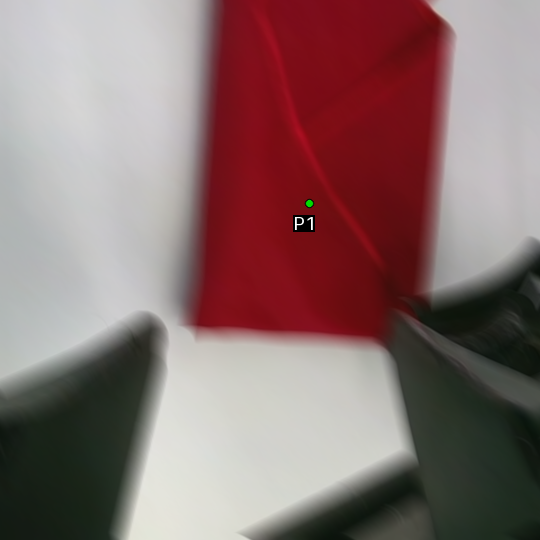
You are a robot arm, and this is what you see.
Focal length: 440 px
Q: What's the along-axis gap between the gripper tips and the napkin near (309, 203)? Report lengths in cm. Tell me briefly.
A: Looks like 16 cm.
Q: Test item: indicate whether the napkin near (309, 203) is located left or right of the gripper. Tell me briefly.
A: Right, as far as I can tell.
